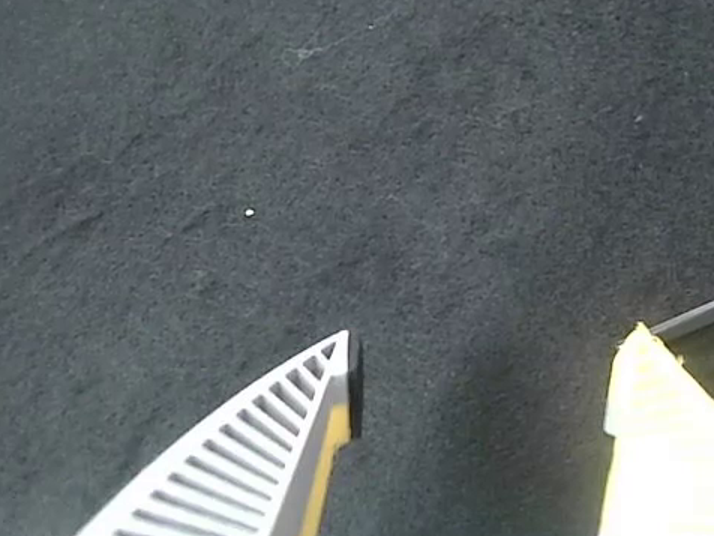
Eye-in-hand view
**Question:** Which sits further from the lens, the point at (56,147) or the point at (408,289)?
**Answer:** The point at (56,147)

**Question:** The point at (402,80) vs the point at (143,508): how much deeper into the scene is the first?
**Answer:** 4.0 in

**Question:** Is the point at (80,120) more remote from the camera than the point at (548,350)? Yes or no?
**Answer:** Yes

